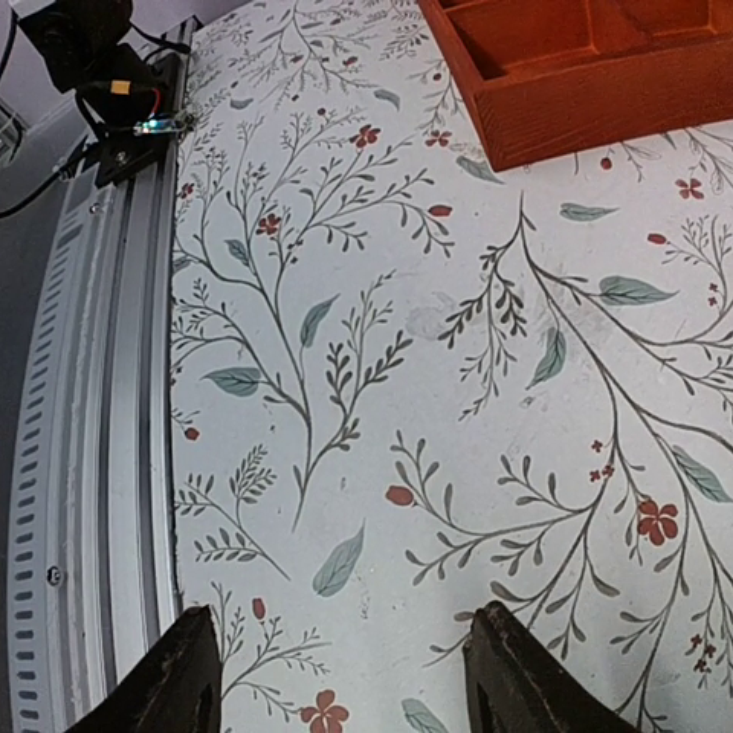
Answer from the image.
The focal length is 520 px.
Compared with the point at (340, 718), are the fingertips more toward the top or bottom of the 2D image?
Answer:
top
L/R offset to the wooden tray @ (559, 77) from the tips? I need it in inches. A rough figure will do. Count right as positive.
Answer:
4
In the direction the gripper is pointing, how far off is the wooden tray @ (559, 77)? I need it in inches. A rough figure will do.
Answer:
6
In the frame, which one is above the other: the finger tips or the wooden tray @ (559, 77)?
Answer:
the wooden tray @ (559, 77)
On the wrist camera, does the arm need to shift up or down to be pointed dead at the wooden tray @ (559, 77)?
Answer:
up
